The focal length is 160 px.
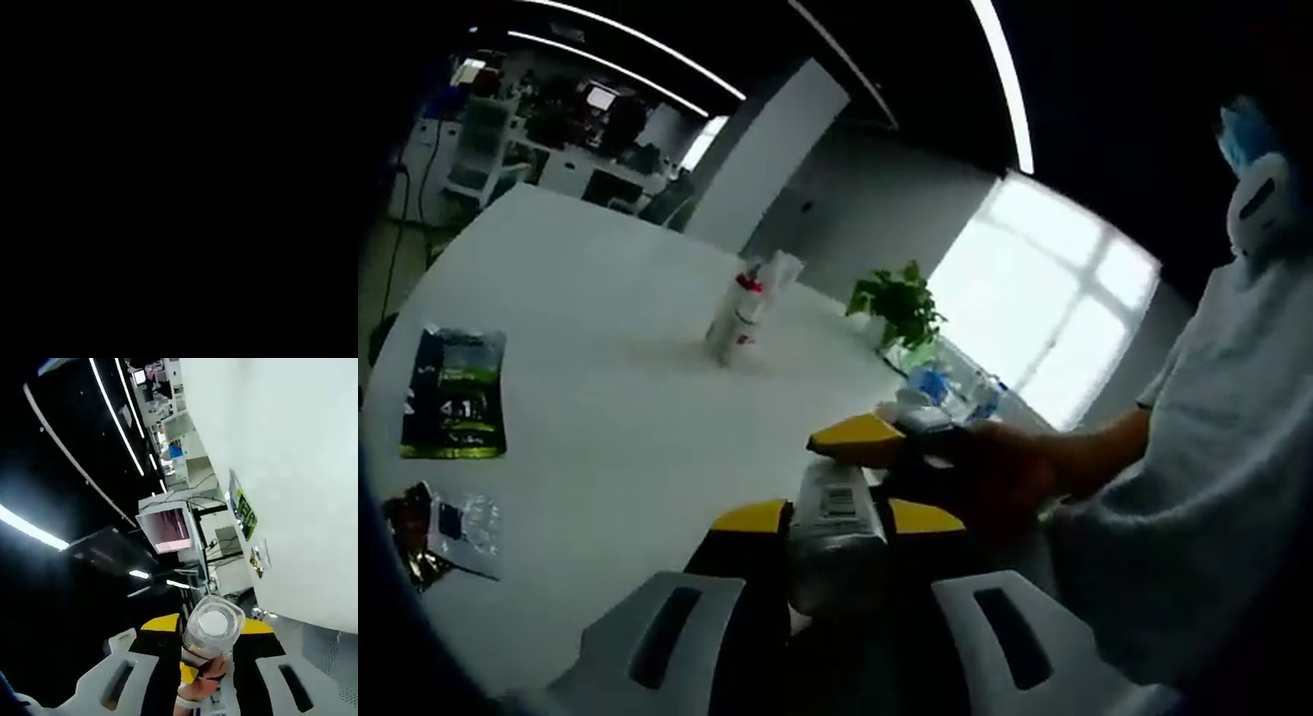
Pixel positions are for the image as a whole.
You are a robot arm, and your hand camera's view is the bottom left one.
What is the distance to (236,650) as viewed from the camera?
0.201ft

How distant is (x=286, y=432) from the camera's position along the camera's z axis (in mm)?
113

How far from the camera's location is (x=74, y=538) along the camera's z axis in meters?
2.277

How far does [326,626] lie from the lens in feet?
0.320

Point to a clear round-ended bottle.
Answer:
[212, 628]

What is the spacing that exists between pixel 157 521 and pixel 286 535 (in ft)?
2.064

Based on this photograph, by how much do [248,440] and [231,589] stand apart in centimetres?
162.6

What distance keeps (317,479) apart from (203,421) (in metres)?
0.526

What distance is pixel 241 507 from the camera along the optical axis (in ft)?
1.126

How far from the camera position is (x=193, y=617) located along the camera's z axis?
0.097m

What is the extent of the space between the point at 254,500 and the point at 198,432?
22.61 inches

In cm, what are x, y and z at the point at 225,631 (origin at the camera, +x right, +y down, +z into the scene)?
(2.9, 6.3, 8.8)

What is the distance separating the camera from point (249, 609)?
1826mm

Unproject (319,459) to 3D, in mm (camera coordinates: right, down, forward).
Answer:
(117, -73, 84)

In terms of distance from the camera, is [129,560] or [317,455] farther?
[129,560]

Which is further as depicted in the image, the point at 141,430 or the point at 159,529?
the point at 141,430

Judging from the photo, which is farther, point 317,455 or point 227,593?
point 227,593

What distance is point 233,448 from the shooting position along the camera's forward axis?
0.289 metres
